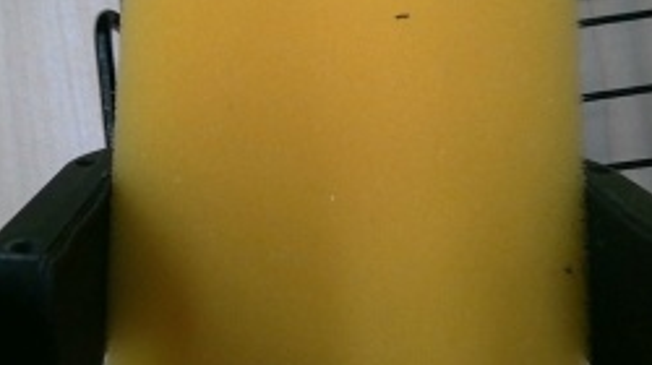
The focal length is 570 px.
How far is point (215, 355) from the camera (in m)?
0.08
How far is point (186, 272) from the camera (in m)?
0.08
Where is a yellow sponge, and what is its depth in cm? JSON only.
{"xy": [348, 272], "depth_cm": 8.0}
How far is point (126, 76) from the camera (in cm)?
8.3
